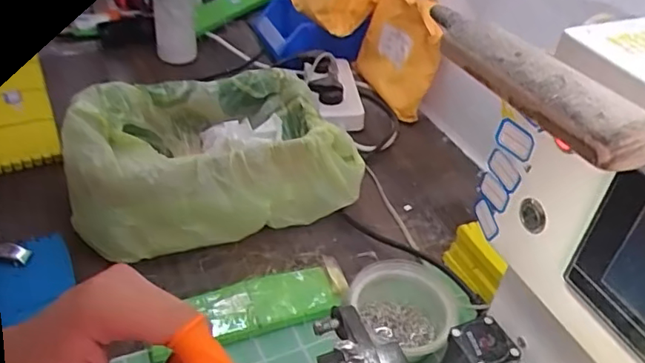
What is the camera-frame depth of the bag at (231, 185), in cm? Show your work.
Edge pixels: (67, 189), (358, 151)
Physical size parallel to the image plane ≈ 33.6 cm
Size in pixels = √((358 - 67)² + (189 - 151)²) = 293 px
Focal length ≈ 570 px
Depth = focal length · physical size / size in pixels = 570 · 33.6 / 293 = 65.4 cm
